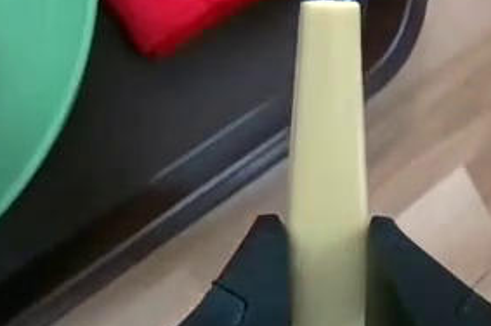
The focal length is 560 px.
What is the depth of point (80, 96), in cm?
22.8
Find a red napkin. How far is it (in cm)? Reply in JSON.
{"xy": [169, 2], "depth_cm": 22.8}
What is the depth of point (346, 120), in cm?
10.0
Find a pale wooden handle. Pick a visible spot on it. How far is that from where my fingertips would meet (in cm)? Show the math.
Where the fingertips would meet: at (342, 251), depth ≈ 11.0 cm
Pale wooden handle: at (327, 219), depth ≈ 9.7 cm
Forward = object depth - fingertip depth = 9.7 - 11.0 = -1.3 cm
Right of the fingertips ≈ -0.4 cm
Down from the fingertips ≈ -0.8 cm
Straight-line distance = √(forward² + right² + down²) = √((-1.3)² + (-0.4)² + (-0.8)²) = 1.6 cm
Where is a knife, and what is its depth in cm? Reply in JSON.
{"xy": [330, 136], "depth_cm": 9.9}
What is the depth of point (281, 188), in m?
0.263
